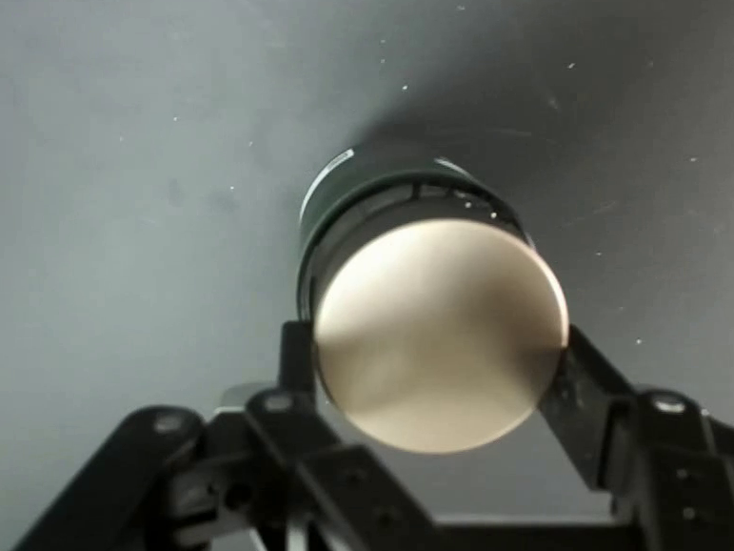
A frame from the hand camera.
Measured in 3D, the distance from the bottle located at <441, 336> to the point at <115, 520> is 8.2 centimeters.
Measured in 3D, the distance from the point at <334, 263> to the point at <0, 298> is 24.8 centimeters.
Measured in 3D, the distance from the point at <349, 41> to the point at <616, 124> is 12.3 centimeters.
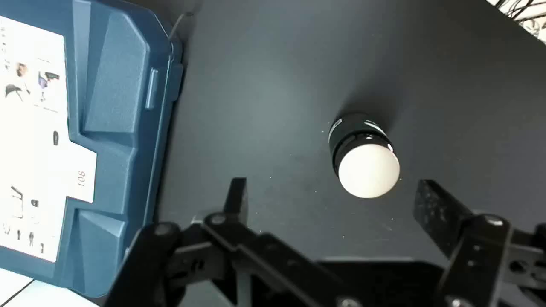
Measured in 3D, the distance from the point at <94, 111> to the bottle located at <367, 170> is 29.1 centimeters.
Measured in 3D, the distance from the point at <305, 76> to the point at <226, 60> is 9.9 centimeters.
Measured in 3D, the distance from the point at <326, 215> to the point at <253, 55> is 23.7 centimeters.
